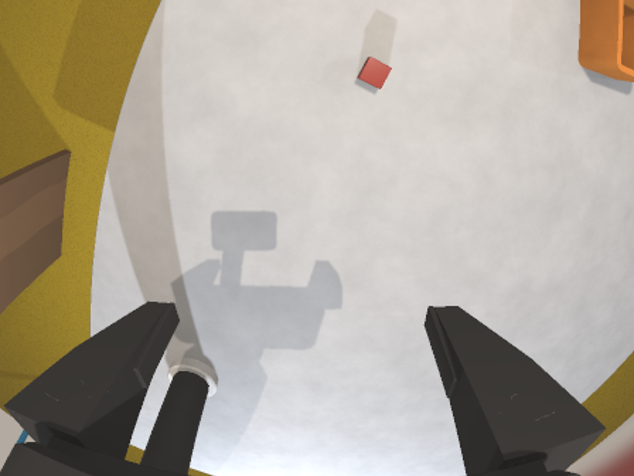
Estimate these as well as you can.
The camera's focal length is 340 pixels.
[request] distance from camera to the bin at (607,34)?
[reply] 22.6 cm
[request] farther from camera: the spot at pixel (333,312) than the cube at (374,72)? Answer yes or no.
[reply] yes
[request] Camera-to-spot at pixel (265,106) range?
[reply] 34.1 cm
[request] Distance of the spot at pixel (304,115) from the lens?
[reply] 34.5 cm
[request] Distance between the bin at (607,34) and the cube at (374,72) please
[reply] 28.3 cm
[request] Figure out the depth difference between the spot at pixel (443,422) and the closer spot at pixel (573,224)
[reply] 20.9 cm
